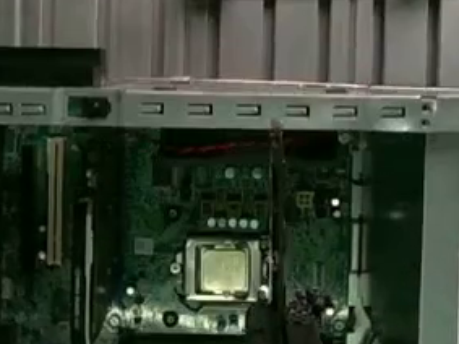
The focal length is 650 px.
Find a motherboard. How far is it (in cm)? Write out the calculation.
Position in the image: (138, 262)
Opposite edges: (2, 277), (349, 277)
Span in the image = 349 - 2 = 347 px
Physical span ≈ 24.3 cm
Depth = focal length · physical span / span in the image = 650 · 24.3 / 347 = 45.5 cm
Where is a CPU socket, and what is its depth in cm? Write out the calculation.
Position in the image: (221, 266)
Opposite edges: (185, 270), (260, 270)
Span in the image = 260 - 185 = 75 px
Physical span ≈ 5.1 cm
Depth = focal length · physical span / span in the image = 650 · 5.1 / 75 = 44.2 cm
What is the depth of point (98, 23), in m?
0.46
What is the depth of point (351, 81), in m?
0.47
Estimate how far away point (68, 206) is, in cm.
43.8
